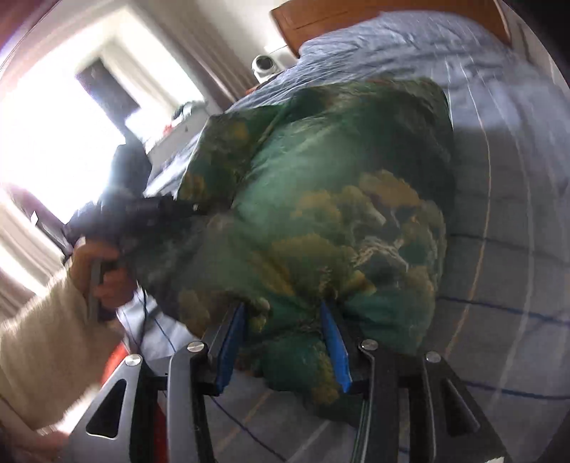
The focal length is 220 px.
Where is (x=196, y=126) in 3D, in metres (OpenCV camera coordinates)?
(-0.846, -1.193, 1.833)

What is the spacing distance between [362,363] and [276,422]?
100 mm

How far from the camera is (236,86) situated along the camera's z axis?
177.8cm

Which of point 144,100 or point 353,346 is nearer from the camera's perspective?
point 353,346

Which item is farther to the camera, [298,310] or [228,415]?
[228,415]

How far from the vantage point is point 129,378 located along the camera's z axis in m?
0.05

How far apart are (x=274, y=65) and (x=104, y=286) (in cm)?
225.1

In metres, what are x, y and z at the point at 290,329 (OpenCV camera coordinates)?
(0.005, 0.045, 0.111)

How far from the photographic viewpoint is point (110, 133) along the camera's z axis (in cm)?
157.9

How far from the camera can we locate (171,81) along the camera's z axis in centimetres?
166.2

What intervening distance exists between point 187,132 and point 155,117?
63.5 cm

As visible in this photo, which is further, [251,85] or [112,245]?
[251,85]

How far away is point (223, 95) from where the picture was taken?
183.1 centimetres

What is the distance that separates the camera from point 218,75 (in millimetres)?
1613

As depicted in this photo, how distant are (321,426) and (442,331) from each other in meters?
0.10

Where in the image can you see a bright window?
(53, 124)

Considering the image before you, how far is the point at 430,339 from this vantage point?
105 mm

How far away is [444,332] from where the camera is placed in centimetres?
10.2
